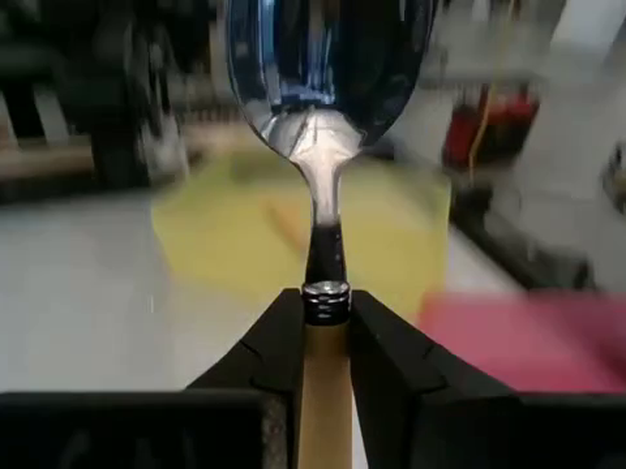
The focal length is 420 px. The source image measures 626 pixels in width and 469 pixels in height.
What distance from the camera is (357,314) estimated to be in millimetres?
90

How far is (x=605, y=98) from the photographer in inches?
154.77

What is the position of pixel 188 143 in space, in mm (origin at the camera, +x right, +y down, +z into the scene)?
(-191, -139, 636)

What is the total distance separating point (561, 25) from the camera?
5193 mm

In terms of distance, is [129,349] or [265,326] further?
[129,349]

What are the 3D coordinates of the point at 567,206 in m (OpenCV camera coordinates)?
(1.340, -0.147, 2.306)

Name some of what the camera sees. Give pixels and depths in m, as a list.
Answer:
- shiny silver bowl [326, 65]: 0.101 m

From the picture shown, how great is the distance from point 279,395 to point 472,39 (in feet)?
19.899

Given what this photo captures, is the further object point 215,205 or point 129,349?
point 215,205

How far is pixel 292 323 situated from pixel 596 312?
1.121 ft

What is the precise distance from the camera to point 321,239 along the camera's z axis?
100mm

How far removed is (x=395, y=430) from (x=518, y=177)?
2.786 meters

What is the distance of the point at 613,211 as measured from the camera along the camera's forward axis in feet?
7.544

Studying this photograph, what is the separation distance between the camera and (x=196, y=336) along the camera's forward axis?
345mm

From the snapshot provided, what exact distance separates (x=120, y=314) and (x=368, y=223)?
0.280 meters

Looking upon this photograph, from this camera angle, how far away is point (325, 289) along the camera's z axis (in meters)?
0.097

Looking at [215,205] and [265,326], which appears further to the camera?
[215,205]

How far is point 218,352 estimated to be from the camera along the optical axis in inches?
13.20
